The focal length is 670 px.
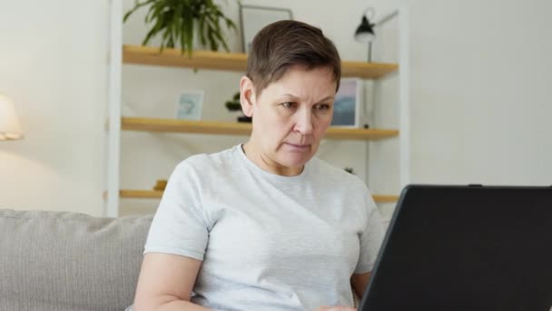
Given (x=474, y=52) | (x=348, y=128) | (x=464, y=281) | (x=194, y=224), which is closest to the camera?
(x=464, y=281)

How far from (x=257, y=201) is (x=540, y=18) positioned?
3421mm

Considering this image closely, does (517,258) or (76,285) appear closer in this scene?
(517,258)

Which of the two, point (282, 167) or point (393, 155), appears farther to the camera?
point (393, 155)

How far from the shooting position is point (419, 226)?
0.80 m

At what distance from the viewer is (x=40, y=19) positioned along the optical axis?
321cm

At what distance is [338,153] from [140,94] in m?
1.09

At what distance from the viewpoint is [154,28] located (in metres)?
3.06

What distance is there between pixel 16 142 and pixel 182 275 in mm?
2364

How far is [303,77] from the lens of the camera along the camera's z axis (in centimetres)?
113

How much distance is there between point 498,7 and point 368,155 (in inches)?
48.2

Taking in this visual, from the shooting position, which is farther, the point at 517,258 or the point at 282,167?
the point at 282,167

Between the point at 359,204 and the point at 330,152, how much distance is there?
2323mm

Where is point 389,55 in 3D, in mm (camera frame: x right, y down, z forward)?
(625, -550, 3658)

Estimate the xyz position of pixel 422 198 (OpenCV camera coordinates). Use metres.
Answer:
(0.17, 0.05, 0.78)

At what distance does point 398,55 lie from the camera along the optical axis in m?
3.65

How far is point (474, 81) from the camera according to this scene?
3.85 m

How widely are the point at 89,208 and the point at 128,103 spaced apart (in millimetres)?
551

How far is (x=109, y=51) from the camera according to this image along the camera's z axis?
122 inches

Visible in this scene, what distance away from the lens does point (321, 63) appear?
1139mm

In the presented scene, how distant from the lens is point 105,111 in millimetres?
3250

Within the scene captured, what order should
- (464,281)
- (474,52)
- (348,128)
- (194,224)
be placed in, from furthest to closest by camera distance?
(474,52) → (348,128) → (194,224) → (464,281)

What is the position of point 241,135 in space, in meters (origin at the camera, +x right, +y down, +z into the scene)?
(-0.18, -0.10, 3.40)
